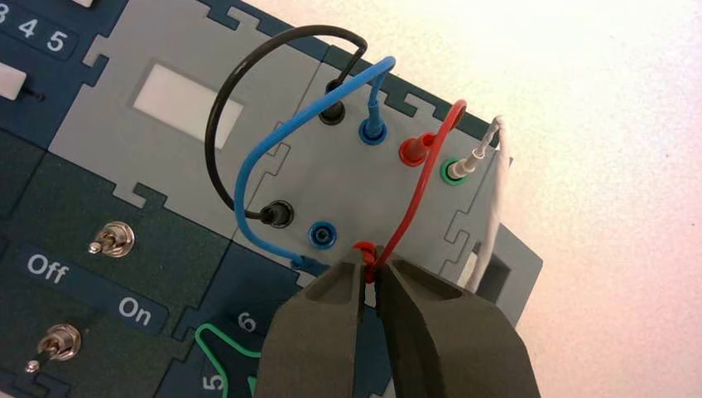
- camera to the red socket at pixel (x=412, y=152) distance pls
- Its depth is about 16.9 cm.
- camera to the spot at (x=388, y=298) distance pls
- Its depth is about 11.1 cm.
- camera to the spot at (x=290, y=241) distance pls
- Its depth is about 17.2 cm.
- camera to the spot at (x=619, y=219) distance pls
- Its depth is about 26.9 cm.
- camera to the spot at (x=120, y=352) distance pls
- Its depth is about 16.6 cm.
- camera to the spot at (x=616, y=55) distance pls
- Its depth is about 27.4 cm.
